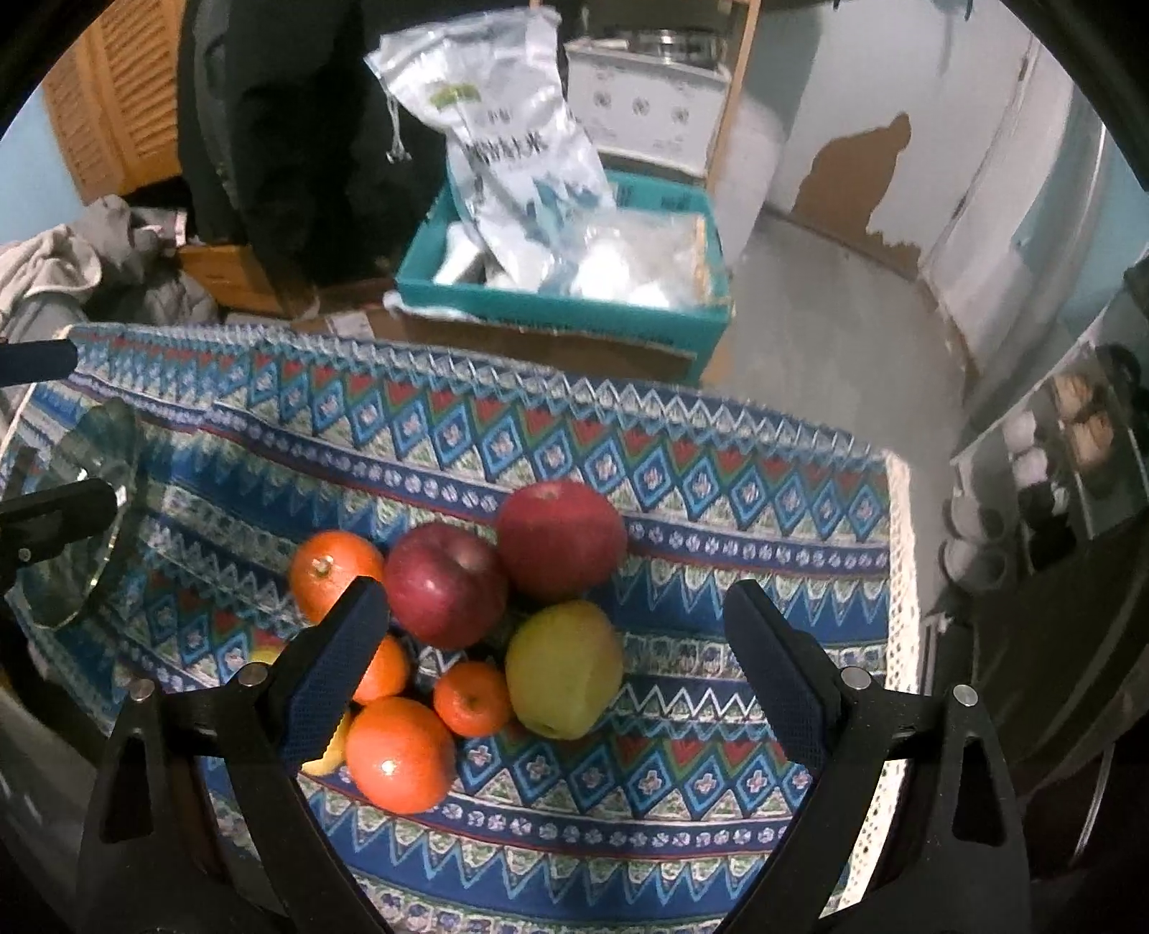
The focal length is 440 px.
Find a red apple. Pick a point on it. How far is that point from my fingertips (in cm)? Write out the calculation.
Where the fingertips would meet: pixel (559, 587), depth ≈ 12.9 cm
Red apple: pixel (444, 582), depth ≈ 21.6 cm
Forward = object depth - fingertip depth = 21.6 - 12.9 = 8.7 cm
Right of the fingertips ≈ -5.8 cm
Down from the fingertips ≈ 2.3 cm
Distance = √(forward² + right² + down²) = √(8.7² + (-5.8)² + 2.3²) = 10.7 cm
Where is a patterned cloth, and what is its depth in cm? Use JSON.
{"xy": [273, 436], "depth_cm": 29.9}
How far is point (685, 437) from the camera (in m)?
0.312
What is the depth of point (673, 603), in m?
0.277
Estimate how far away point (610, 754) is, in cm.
23.0
